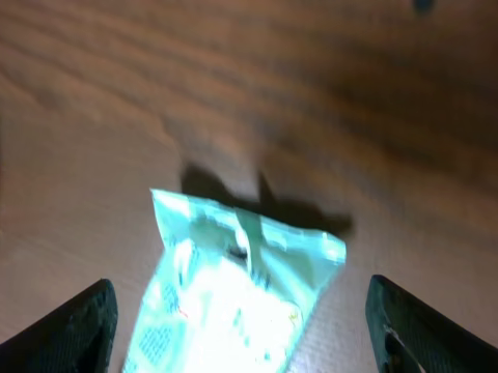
[request] distance from fingertips to the packet at (x=246, y=270) (cm)?
[reply] 3.7 cm
